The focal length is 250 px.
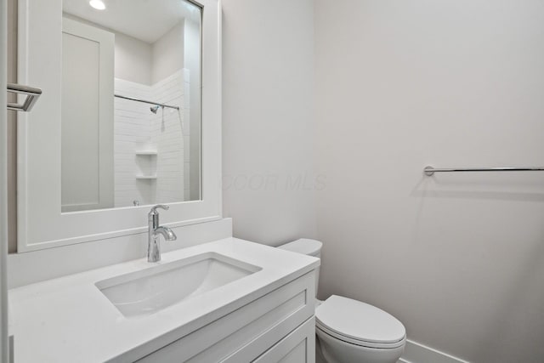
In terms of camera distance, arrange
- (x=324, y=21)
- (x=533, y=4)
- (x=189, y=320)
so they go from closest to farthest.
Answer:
(x=189, y=320)
(x=533, y=4)
(x=324, y=21)

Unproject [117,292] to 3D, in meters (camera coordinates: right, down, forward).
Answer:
(-0.46, 0.33, 0.74)

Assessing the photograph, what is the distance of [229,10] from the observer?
1242 millimetres

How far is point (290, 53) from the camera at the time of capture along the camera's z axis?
159 cm

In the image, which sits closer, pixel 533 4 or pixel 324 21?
pixel 533 4

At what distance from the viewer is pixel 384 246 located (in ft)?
4.99

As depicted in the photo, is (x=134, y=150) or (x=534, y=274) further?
(x=534, y=274)

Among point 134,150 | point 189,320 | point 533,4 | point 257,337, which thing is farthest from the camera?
point 533,4

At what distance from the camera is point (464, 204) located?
1.28 meters

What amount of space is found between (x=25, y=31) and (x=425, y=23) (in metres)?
1.73

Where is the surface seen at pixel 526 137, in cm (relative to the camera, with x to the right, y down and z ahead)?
(116, -20, 114)

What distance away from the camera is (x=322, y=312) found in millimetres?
1265

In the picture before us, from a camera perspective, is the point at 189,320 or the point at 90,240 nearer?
the point at 189,320

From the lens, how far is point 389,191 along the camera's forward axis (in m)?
1.50

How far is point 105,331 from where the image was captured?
483 millimetres

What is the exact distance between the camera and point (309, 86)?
178 centimetres

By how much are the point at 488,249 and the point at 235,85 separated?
149cm

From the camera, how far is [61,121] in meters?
0.76

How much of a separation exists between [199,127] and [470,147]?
4.38 ft

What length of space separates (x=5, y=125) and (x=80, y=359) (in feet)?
1.26

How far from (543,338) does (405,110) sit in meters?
1.23

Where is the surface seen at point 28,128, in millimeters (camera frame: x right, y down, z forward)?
(-673, -146, 692)

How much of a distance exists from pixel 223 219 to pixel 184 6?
0.94m
